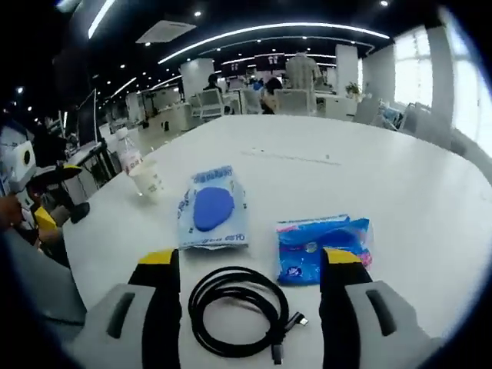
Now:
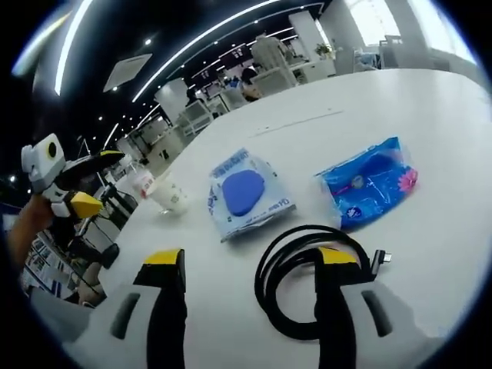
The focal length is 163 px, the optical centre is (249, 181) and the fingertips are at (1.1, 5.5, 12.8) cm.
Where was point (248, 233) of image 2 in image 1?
[202, 250]
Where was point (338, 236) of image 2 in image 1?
[272, 286]
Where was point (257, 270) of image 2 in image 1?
[196, 287]
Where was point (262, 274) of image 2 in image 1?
[198, 292]
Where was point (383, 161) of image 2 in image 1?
[344, 237]
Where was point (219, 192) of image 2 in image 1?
[192, 199]
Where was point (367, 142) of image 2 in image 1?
[344, 207]
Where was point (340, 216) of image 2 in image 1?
[280, 271]
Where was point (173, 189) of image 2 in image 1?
[154, 179]
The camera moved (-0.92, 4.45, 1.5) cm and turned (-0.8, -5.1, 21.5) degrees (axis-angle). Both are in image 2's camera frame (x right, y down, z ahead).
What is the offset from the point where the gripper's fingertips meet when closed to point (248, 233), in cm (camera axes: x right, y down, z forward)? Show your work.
Match in image 1: (202, 250)
Lens distortion: too large to triangulate
Depth ≈ 21.2 cm
Right of the camera ≈ -0.1 cm
Down from the camera ≈ 7.0 cm
Offset = (right, down, depth) - fingertips = (-0.1, 7.0, 21.2) - (1.1, 5.5, 12.8) = (-1.2, 1.5, 8.4) cm
Between the fingers? no
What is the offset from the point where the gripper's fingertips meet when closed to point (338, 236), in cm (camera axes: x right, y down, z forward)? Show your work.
Match in image 1: (272, 286)
Lens distortion: too large to triangulate
Depth ≈ 14.1 cm
Right of the camera ≈ 9.1 cm
Down from the camera ≈ 5.5 cm
Offset = (right, down, depth) - fingertips = (9.1, 5.5, 14.1) - (1.1, 5.5, 12.8) = (8.0, 0.0, 1.3) cm
Between the fingers? no
